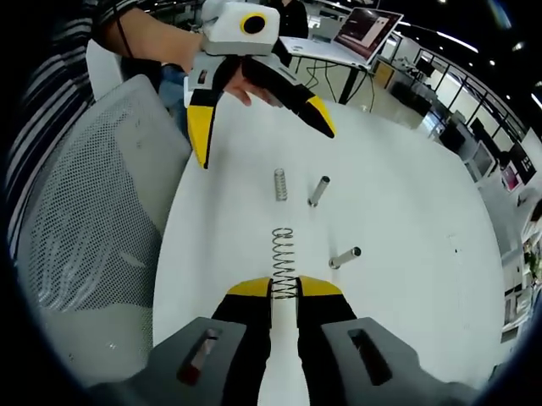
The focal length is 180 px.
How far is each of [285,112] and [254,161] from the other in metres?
0.195

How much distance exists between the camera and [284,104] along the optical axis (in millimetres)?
189

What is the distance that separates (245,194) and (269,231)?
65 mm

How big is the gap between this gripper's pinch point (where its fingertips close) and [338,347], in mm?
88

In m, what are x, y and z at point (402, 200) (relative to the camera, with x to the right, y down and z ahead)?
(0.254, 0.003, 0.302)

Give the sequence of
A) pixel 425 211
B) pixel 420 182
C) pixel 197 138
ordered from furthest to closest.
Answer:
pixel 420 182 → pixel 425 211 → pixel 197 138

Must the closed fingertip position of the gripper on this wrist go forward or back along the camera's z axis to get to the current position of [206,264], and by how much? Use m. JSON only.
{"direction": "forward", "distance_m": 0.067}

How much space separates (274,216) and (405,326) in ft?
0.888

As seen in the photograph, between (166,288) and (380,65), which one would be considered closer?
(166,288)

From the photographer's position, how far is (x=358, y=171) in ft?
1.061

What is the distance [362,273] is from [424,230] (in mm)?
197

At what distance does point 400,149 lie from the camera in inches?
16.43

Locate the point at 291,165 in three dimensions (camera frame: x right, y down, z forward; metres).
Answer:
(0.024, -0.058, 0.301)

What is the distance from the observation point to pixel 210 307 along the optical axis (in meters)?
0.165

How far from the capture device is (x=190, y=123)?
0.126 m

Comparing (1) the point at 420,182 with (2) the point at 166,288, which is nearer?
(2) the point at 166,288

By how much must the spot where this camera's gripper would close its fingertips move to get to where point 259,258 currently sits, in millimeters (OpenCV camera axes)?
(-26, 9, 82)

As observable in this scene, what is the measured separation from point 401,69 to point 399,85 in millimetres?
509

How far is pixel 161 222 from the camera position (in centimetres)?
22.5

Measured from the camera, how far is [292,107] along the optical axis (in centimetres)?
18.5

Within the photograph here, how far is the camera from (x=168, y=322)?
0.465ft

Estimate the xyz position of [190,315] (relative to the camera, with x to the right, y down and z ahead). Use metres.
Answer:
(-0.099, 0.132, 0.153)

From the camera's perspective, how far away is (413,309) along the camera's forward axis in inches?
7.17

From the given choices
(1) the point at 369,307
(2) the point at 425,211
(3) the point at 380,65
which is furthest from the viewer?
(3) the point at 380,65

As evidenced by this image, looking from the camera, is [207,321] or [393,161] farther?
[393,161]

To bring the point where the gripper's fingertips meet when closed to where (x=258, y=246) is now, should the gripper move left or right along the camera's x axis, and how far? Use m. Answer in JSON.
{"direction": "left", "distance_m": 0.028}

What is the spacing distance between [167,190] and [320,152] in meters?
0.282
